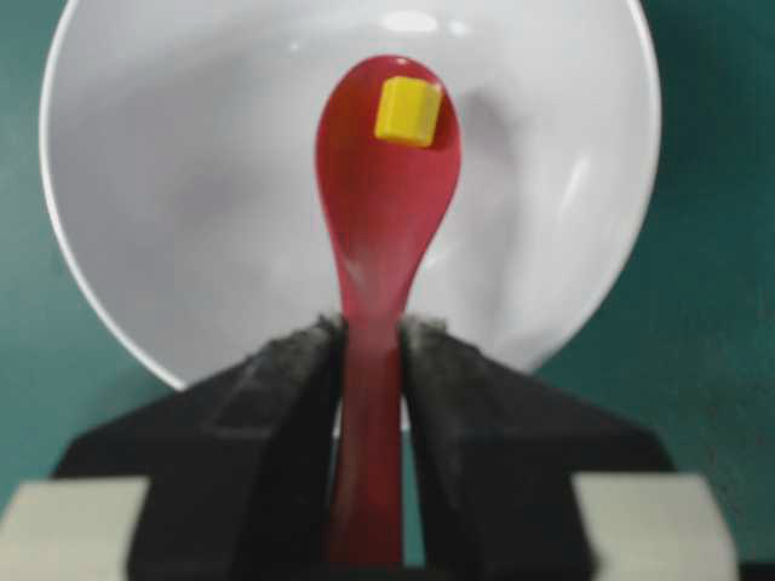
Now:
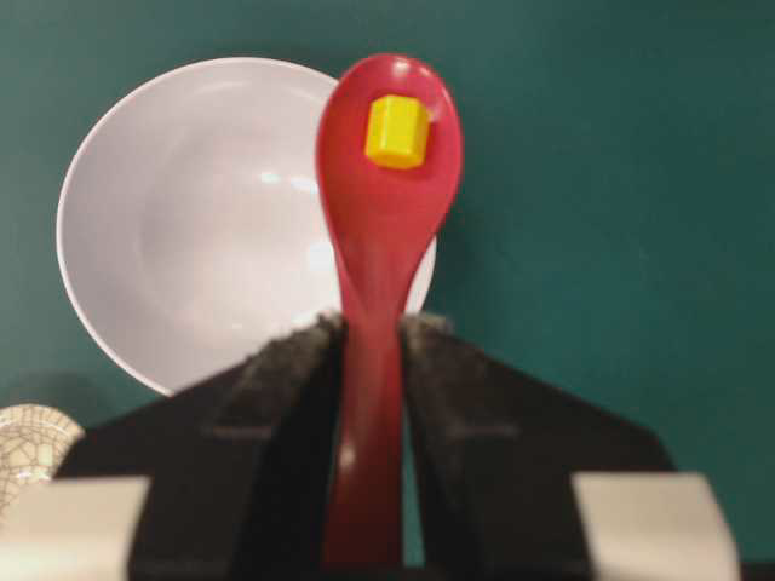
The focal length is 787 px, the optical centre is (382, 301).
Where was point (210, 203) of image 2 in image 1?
[284, 93]
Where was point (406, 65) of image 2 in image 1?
moved
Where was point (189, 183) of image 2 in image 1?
[246, 70]
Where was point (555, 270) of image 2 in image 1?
out of view
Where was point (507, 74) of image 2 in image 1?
out of view
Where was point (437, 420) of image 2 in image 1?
on the gripper
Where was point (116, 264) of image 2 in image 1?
[168, 227]
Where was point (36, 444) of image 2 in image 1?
hidden
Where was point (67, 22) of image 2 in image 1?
out of view
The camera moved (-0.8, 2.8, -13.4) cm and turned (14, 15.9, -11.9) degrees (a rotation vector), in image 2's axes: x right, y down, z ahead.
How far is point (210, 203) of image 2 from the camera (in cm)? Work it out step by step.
Match in image 1: (284, 93)
Lens distortion: small
With the camera's turn undone = (284, 93) rotated by (-14, -15.9, 11.9) degrees = (85, 243)
Disparity in x = 85 - 210 = -125 px
Pixels from centre = 85 - 382 = -297 px
Depth = (focal length * move right - pixels from centre * move ahead) / disparity = (787 * (-0.8) - (-297) * (-13.4)) / (-125) = (-629.6 - 3979.8) / (-125) = -4609.4 / (-125) = 36.9 cm
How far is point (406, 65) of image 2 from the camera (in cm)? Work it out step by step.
Match in image 1: it moved, so can't triangulate
Estimated depth ~ 16.5 cm
